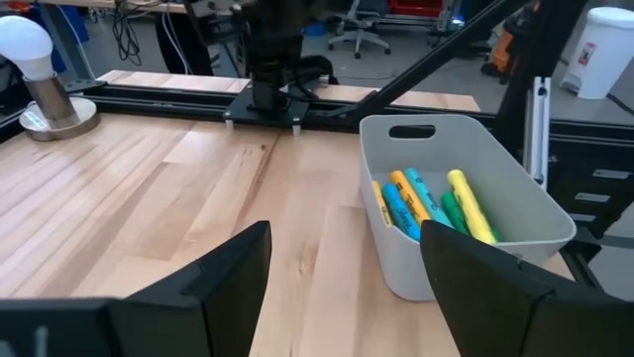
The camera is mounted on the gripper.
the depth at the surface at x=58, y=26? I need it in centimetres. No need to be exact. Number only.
216
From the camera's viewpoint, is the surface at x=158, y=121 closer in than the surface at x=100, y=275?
no
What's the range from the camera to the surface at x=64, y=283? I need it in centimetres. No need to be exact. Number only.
28
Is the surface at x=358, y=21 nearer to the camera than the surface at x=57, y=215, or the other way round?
surface at x=57, y=215
